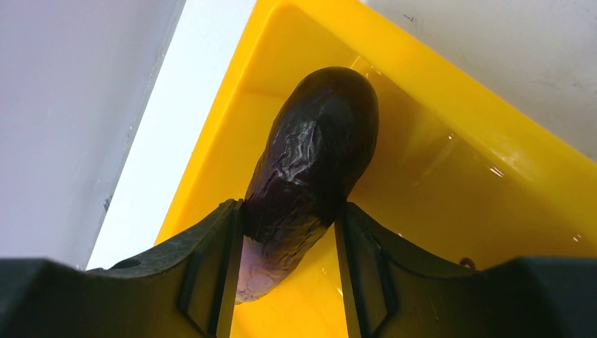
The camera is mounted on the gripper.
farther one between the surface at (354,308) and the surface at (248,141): the surface at (248,141)
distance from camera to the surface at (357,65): 156mm
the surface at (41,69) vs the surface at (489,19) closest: the surface at (489,19)
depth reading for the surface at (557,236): 109mm
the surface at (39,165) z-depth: 362mm
